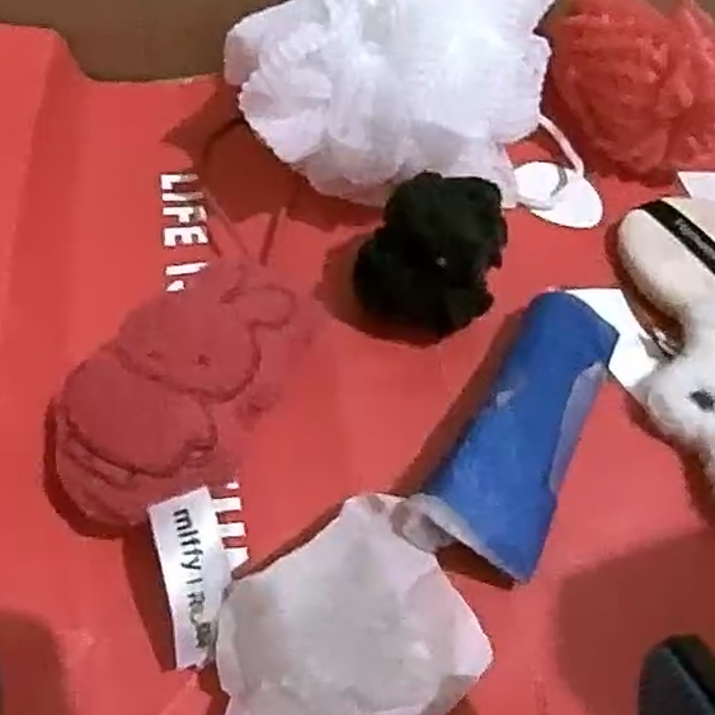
Going from the black pompom at (432, 254) to the white bath pouf at (398, 61) in camera left/right, up/down and forward/back terms: 1 cm left, 5 cm up and 1 cm forward.
The vertical direction in the picture that takes the white bath pouf to the blue tube is down.
The side of the image the blue tube must move toward to reach the red towel at (149, 404) is the left.
Vertical direction in the photo, the red towel at (149, 404) to the white bath pouf: up.
